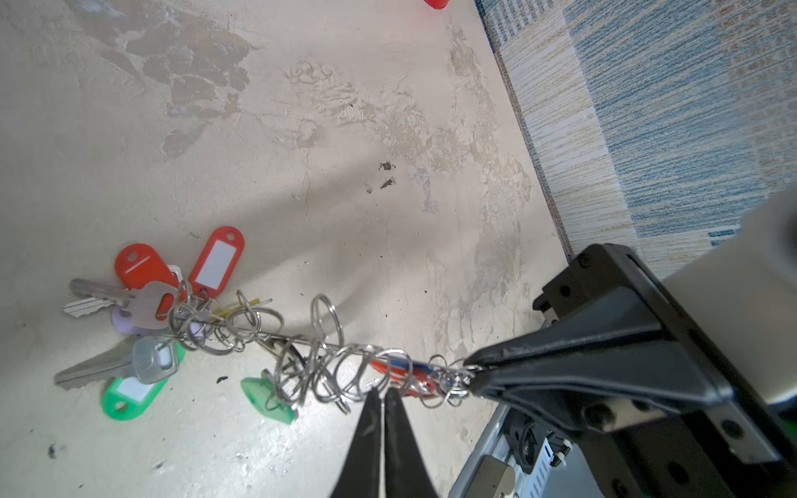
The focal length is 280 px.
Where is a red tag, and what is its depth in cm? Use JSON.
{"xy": [211, 272], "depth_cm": 19.2}
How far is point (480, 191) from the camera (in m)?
0.410
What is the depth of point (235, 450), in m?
0.184
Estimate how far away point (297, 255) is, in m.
0.230
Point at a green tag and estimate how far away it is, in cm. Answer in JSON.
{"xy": [128, 396], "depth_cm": 15.8}
